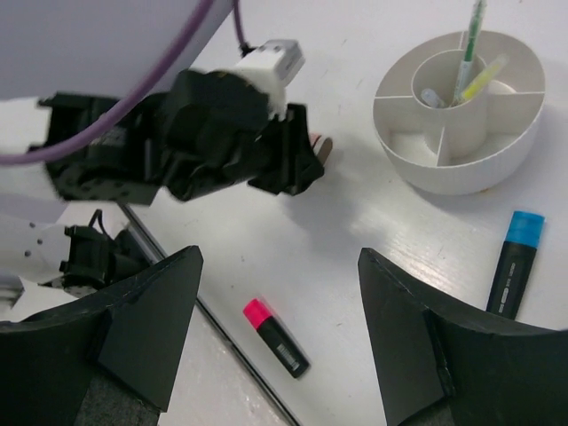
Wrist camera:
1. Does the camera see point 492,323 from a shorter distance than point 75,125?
Yes.
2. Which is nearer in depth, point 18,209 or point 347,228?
Point 347,228.
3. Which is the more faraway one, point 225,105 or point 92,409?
Point 225,105.
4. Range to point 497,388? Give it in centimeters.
5.4 centimetres.
